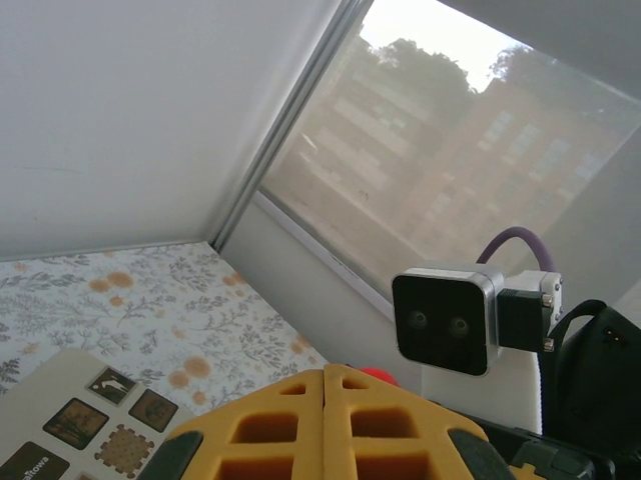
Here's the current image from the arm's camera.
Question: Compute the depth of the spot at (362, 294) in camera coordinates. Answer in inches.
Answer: Roughly 34.0 in from the viewpoint.

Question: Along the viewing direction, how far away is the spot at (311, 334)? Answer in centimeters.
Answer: Approximately 92.5 cm.

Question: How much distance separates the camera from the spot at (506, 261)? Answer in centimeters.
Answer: 76.4 cm, roughly.

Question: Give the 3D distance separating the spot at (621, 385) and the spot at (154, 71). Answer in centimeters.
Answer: Just about 65.2 cm.

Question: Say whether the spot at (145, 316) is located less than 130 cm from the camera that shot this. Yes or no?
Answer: Yes.

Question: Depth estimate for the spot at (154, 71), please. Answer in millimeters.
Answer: The spot at (154, 71) sits about 594 mm away.

